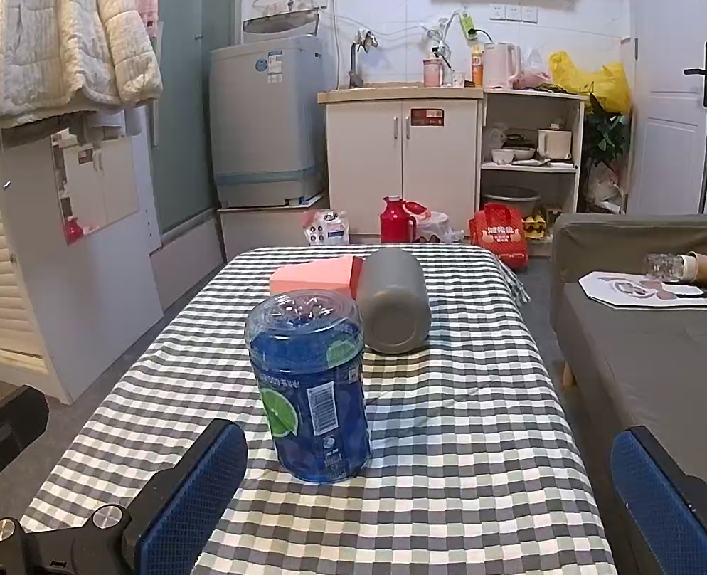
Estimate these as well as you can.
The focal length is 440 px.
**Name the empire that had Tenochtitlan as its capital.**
The Aztec Empire

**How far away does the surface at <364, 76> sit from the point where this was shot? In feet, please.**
7.2ft.

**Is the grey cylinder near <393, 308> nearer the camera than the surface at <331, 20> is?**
Yes.

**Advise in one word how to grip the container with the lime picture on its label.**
Gently

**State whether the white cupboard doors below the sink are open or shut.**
They are shut

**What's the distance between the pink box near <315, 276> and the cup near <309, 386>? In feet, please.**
0.7ft.

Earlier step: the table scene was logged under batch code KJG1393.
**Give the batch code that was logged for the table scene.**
KJG1393

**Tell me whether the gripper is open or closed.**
The gripper is open.

